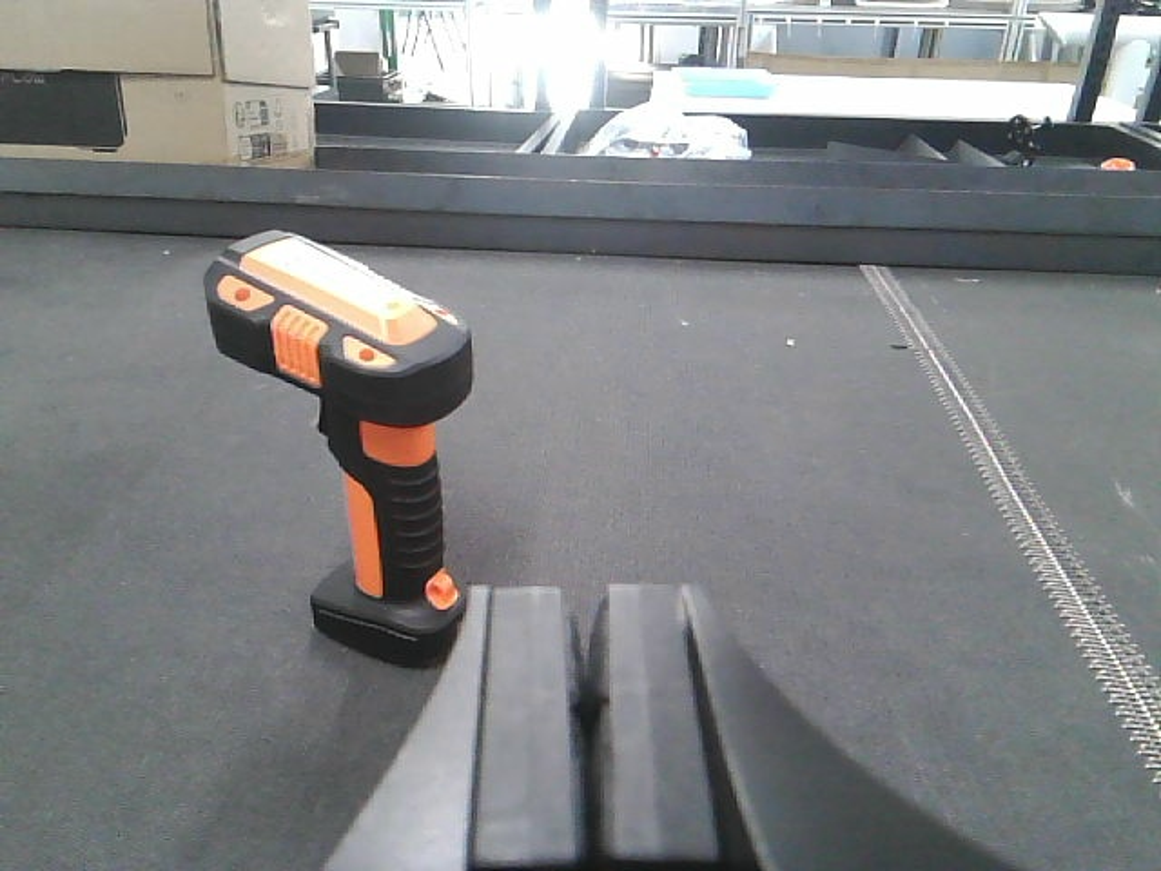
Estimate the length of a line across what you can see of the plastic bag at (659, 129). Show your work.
Physical span ≈ 25.9 cm
Edge pixels: (603, 128), (745, 133)
Span in pixels = √((745 − 603)² + (133 − 128)²) = 142 px
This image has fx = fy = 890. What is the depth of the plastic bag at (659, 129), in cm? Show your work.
Depth = focal length × physical span / span in pixels = 890 × 25.9 / 142 = 162.3 cm
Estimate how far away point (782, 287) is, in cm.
87.1
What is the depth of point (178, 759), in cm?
36.9
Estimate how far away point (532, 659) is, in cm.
9.8
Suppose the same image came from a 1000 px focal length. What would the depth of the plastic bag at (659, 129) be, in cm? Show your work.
Depth = focal length × physical span / span in pixels = 1000 × 25.9 / 142 = 182.4 cm
